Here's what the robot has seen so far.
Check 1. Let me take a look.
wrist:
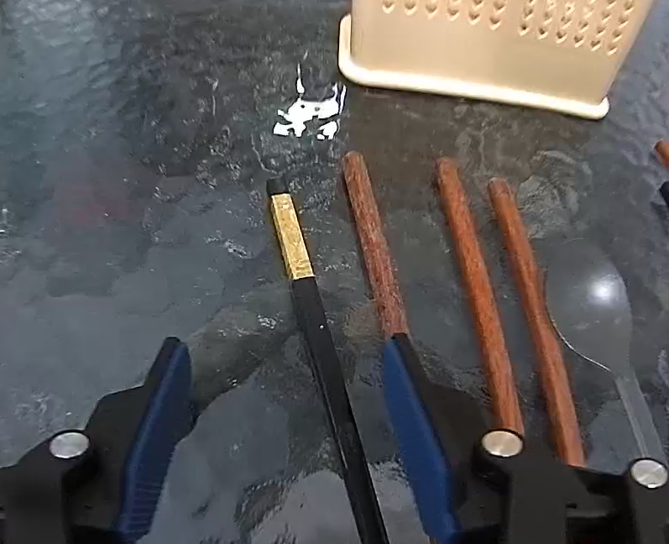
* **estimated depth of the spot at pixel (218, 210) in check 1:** 167 millimeters
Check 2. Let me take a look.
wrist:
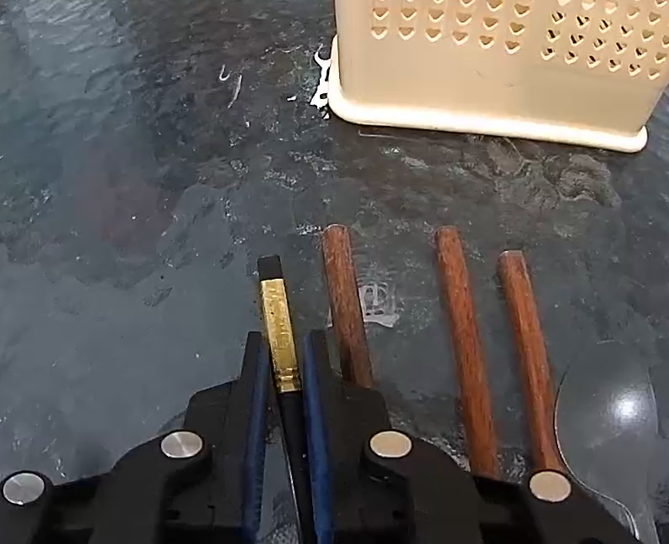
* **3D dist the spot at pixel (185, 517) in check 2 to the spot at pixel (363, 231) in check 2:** 108 millimeters
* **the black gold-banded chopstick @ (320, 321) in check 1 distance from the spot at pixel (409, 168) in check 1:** 74 millimeters
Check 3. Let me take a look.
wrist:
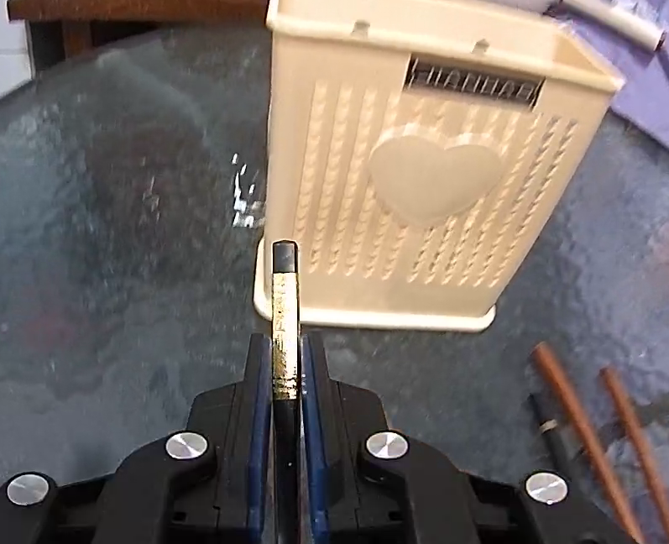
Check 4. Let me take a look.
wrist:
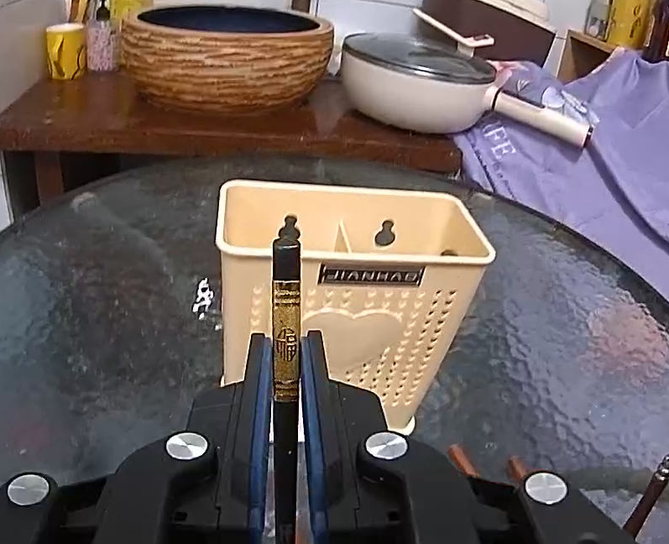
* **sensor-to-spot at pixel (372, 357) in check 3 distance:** 262 millimeters
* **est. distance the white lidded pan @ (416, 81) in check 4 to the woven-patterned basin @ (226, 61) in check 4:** 297 millimeters
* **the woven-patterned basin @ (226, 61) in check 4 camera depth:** 708 millimeters
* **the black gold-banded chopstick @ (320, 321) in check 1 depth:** 144 millimeters
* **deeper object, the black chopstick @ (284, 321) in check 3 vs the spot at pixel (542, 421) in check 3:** The spot at pixel (542, 421) in check 3
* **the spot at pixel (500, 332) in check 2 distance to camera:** 141 millimeters
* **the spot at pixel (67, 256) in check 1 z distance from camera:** 150 millimeters
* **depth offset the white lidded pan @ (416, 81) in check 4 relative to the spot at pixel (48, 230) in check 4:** 283 millimeters
